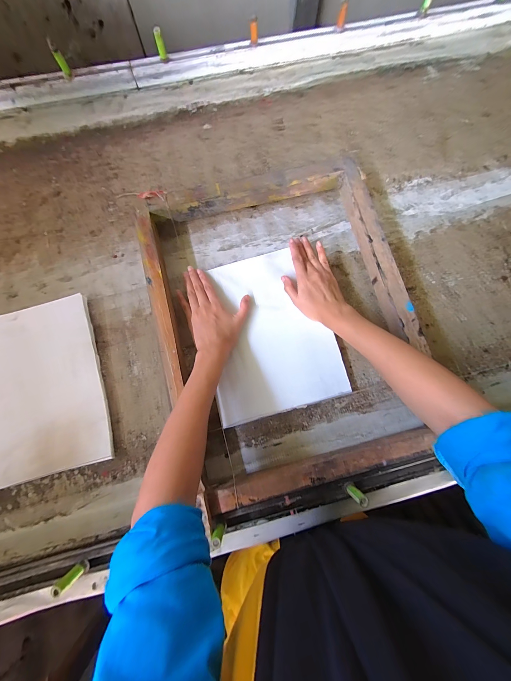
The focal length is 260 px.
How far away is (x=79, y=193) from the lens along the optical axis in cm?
49.8

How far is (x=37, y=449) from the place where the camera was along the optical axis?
0.386 metres

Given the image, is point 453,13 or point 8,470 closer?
point 8,470

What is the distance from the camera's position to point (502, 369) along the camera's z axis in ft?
1.420

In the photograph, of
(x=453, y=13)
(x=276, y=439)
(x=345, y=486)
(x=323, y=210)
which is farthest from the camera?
(x=453, y=13)

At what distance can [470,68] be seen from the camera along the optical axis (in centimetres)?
56.5

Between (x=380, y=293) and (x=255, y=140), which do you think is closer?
(x=380, y=293)

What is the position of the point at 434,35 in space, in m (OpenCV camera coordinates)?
(0.405, -0.688, 0.576)

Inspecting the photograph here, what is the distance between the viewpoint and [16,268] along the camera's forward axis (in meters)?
0.463

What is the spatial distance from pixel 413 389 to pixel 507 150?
585 mm

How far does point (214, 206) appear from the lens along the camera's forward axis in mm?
460

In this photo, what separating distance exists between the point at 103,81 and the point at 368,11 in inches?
37.07

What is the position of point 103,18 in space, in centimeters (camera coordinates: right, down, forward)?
(-42.0, -89.2, 70.5)

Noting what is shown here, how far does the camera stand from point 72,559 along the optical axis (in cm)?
34.6

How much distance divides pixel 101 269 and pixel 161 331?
0.191m

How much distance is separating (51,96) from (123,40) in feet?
1.485

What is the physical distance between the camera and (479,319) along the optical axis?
0.449 metres

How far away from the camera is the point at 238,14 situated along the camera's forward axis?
752mm

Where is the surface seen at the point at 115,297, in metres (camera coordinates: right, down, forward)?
(-0.249, -0.077, 0.452)

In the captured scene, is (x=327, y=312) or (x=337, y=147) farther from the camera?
(x=337, y=147)

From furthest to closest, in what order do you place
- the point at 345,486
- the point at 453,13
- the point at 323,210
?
the point at 453,13 → the point at 323,210 → the point at 345,486

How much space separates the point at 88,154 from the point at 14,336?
1.272 ft

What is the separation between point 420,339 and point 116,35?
3.783 feet
